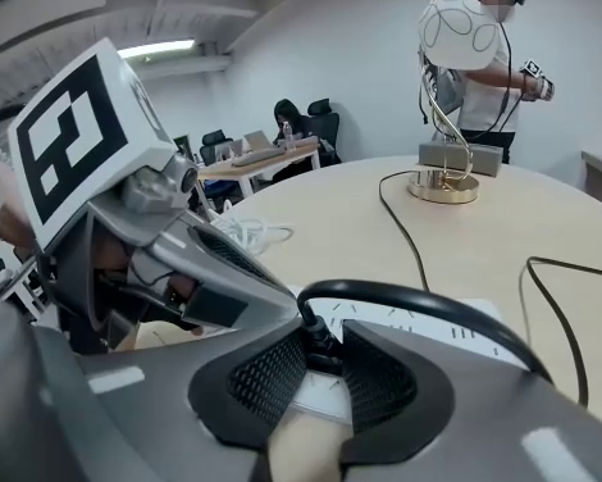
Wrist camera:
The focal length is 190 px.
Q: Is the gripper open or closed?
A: Unclear from this view
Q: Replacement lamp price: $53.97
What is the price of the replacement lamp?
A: $53.97
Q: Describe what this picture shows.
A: A grey device with a black-and-white square marker is in front of a round, light-coloured table holding a gold-based lamp, with people and desks in the room behind.
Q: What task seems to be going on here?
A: Someone seems to be using a hand-held gripper at a round table with a lamp on it, but the exact task isn't clear.
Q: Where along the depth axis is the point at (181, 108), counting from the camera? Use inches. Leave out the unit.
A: 103
